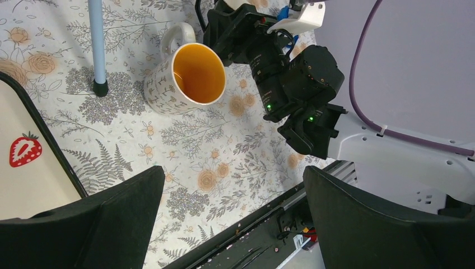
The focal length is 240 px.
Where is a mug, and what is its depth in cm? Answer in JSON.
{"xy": [185, 82], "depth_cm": 42.7}
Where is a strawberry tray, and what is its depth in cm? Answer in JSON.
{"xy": [40, 184], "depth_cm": 30.6}
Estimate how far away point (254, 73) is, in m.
0.371
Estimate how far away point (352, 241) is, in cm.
8.8
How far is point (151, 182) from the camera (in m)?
0.125
